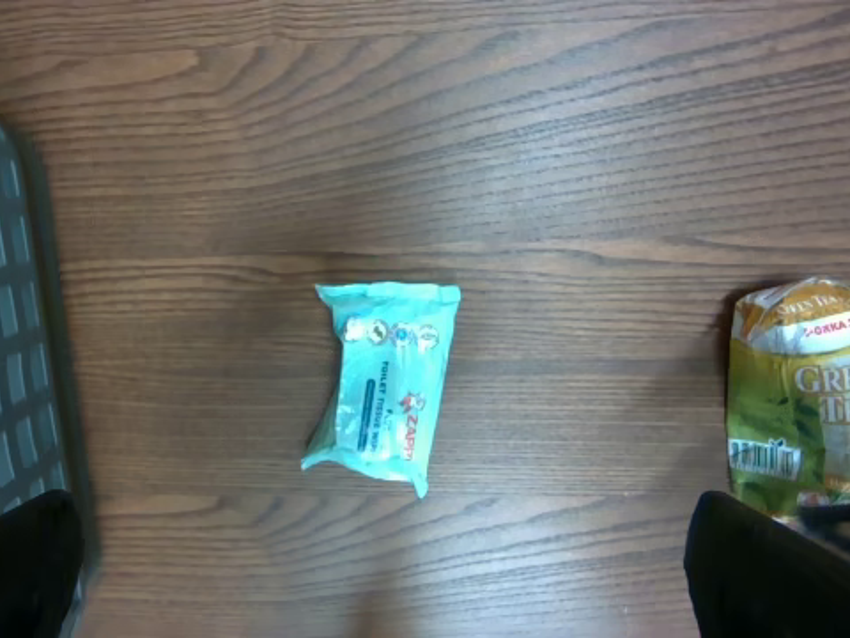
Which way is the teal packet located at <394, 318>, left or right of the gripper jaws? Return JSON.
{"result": "right"}
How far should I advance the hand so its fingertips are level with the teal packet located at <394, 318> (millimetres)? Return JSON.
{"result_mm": 238}
